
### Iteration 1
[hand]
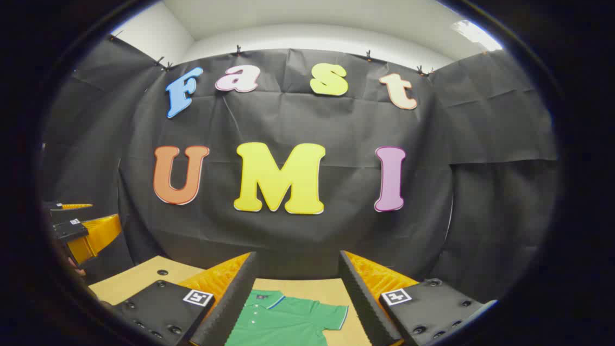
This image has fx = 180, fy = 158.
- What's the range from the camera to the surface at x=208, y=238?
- 59.6 cm.
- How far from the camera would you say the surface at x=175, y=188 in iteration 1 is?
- 59.9 cm.

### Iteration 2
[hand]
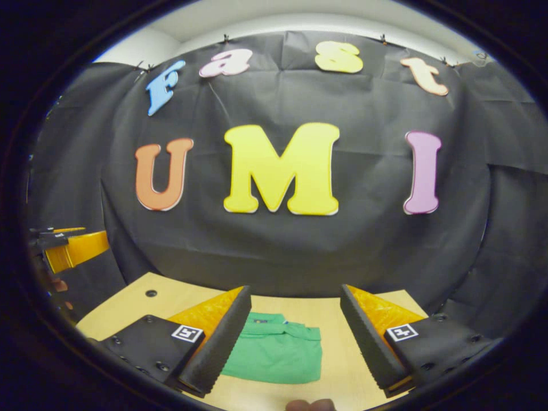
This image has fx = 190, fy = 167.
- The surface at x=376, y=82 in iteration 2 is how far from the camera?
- 43.9 cm.
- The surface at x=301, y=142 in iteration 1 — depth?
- 69.9 cm.
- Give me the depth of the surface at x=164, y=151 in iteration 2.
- 57.2 cm.
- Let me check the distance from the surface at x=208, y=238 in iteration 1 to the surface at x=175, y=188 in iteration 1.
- 28.8 cm.
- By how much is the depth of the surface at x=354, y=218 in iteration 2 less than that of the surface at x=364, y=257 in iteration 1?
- 15.6 cm.
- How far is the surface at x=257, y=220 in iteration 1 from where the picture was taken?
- 63.6 cm.
